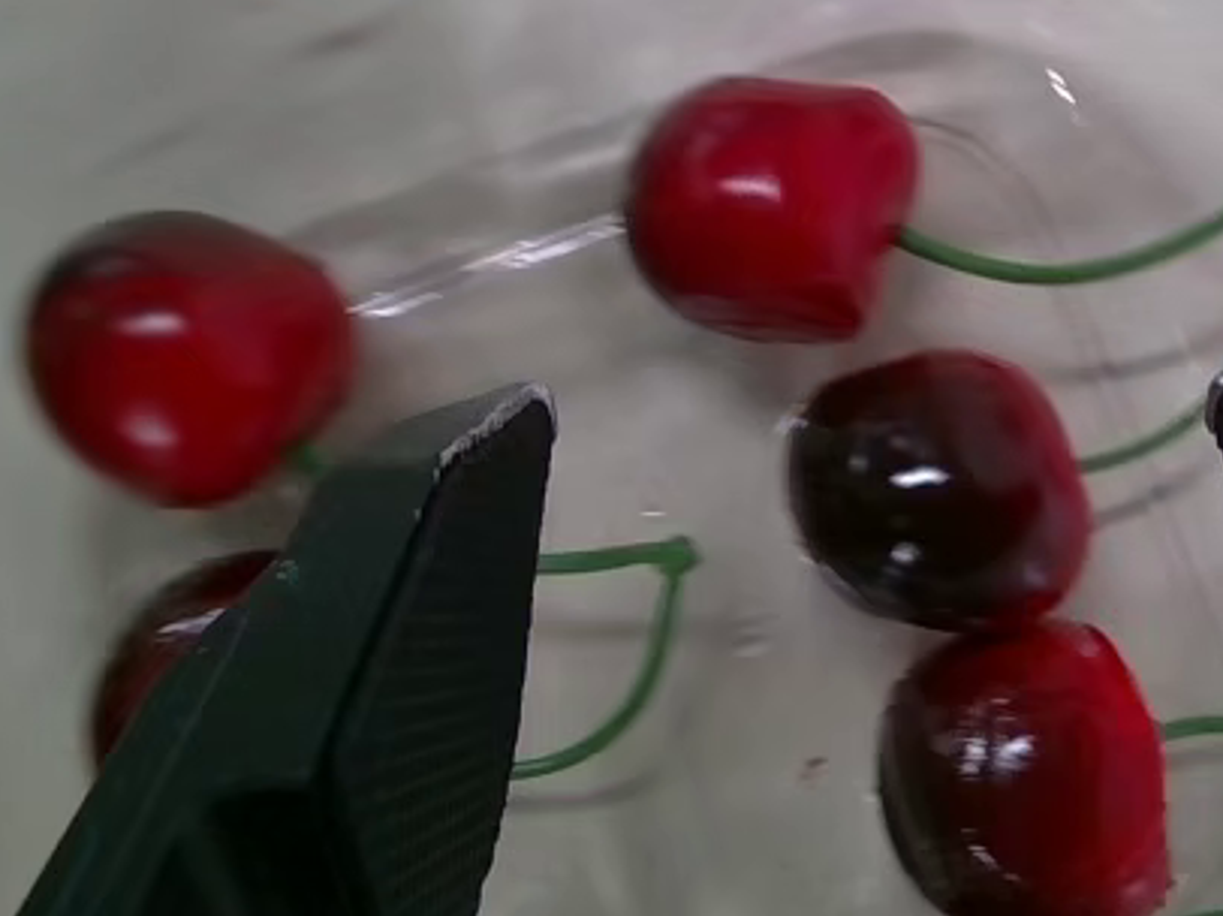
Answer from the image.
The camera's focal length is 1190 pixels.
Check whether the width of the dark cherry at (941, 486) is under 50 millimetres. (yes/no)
Yes.
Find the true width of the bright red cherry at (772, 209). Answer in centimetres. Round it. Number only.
3
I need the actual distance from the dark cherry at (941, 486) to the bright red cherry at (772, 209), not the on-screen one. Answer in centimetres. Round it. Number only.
3
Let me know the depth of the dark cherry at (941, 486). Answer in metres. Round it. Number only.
0.12
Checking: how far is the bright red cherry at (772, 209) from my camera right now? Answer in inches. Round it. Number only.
5
